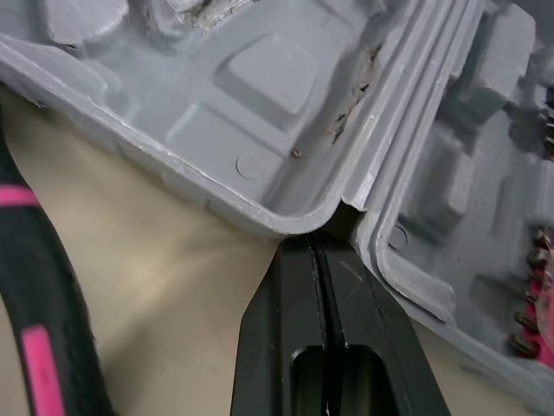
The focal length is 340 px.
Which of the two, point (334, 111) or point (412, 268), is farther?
point (334, 111)

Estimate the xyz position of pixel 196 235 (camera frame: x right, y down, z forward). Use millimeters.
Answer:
(-23, 7, 94)

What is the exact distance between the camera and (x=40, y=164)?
0.087m

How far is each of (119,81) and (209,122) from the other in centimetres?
2.6

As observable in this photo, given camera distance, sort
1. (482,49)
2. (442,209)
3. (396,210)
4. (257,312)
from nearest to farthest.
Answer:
(257,312) < (396,210) < (442,209) < (482,49)

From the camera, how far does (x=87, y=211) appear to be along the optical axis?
88 mm

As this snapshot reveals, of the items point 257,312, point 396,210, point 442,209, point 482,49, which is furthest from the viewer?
point 482,49

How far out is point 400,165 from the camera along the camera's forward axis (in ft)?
0.299

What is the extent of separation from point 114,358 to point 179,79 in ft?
0.261

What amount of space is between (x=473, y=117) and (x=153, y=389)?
14.3 centimetres

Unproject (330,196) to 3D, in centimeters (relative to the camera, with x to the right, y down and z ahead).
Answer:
(1.2, -0.3, 8.1)

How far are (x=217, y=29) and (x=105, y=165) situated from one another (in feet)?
0.196

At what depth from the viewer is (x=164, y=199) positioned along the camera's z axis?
9.2 cm

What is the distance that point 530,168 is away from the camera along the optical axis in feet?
0.446

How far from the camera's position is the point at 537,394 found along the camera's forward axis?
0.263 feet

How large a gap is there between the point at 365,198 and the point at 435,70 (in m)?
0.056

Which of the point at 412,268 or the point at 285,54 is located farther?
the point at 285,54

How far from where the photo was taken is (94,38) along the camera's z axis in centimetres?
8.7

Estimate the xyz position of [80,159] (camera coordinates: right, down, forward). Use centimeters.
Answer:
(-5.3, -1.3, 9.0)

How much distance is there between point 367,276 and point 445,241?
0.055 meters

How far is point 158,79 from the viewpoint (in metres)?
0.102

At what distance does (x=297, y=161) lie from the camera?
106 mm

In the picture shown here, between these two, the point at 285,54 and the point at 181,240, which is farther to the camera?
the point at 285,54
